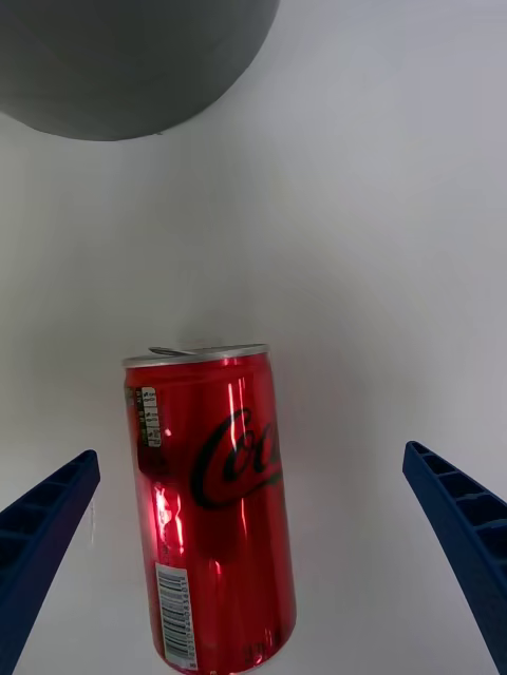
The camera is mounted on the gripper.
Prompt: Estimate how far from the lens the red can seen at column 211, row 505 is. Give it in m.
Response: approximately 0.13m

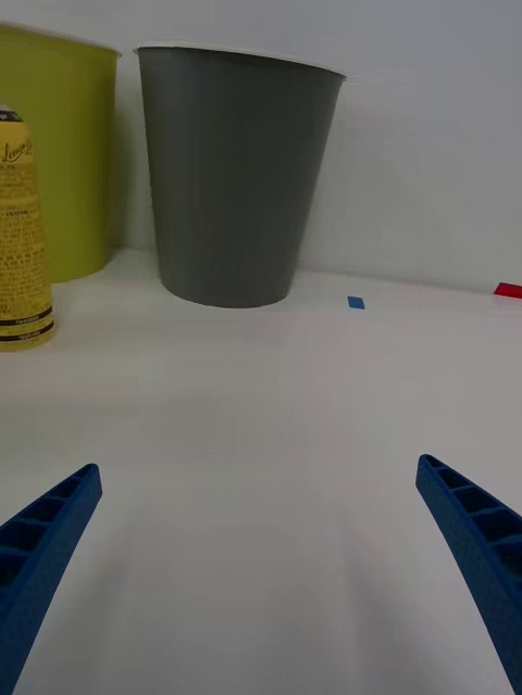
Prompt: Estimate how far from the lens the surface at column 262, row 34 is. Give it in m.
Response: approximately 0.48m

